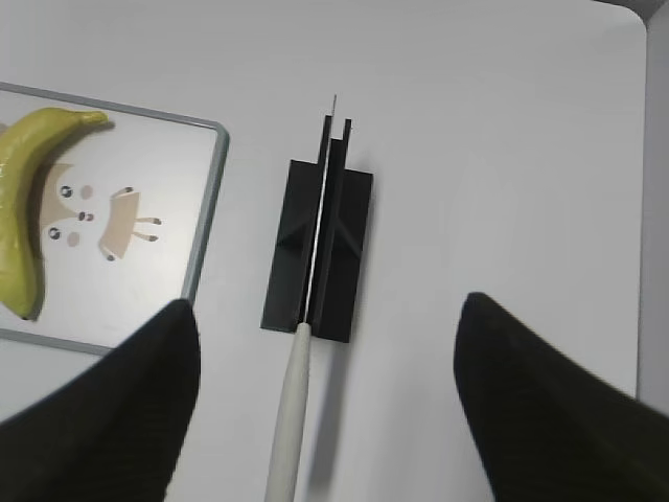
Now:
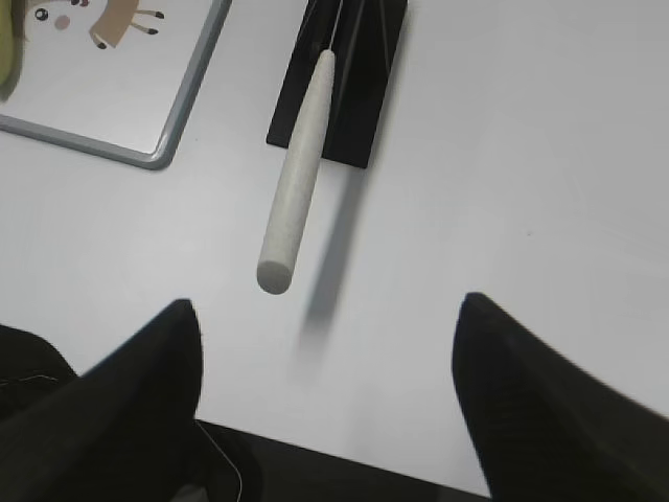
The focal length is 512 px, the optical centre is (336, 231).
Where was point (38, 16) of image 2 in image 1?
[51, 235]
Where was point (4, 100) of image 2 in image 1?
[35, 320]
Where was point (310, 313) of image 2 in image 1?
[312, 480]
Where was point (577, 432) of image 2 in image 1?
on the gripper
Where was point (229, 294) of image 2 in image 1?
[242, 471]
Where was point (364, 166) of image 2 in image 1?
[347, 341]
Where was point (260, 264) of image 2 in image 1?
out of view
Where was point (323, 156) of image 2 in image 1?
[311, 336]
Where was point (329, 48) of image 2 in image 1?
[304, 319]
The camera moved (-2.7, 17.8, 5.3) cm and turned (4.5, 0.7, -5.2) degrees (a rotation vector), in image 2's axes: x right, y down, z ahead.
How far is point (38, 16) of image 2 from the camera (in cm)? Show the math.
Same point in image 1: (51, 235)
Lens distortion: small
With the camera's turn undone = (51, 235) rotated by (-4.5, -0.7, 5.2) degrees = (41, 249)
Shift in y = 249 − 16 = 233 px
Pixels from centre = 249 − 231 = 18 px
Depth = (focal length × move down − pixels from centre × move ahead) / shift = (512 × 17.8 − 18 × 5.3) / 233 = (9113.6 − 95.4) / 233 = 9018.2 / 233 = 38.7 cm
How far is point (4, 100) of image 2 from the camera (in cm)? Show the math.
Same point in image 1: (35, 320)
Lens distortion: small
With the camera's turn undone = (35, 320) rotated by (-4.5, -0.7, 5.2) degrees = (13, 334)
Shift in y = 334 − 100 = 234 px
Pixels from centre = 334 − 231 = 103 px
Depth = (focal length × move down − pixels from centre × move ahead) / shift = (512 × 17.8 − 103 × 5.3) / 234 = (9113.6 − 545.9) / 234 = 8567.7 / 234 = 36.6 cm
